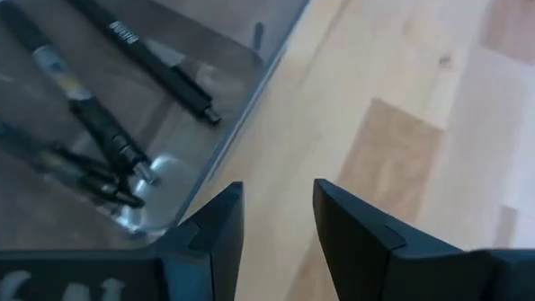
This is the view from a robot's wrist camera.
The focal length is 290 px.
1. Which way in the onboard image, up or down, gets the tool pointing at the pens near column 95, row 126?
up
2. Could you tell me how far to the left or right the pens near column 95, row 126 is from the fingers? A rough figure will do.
left: 9 cm
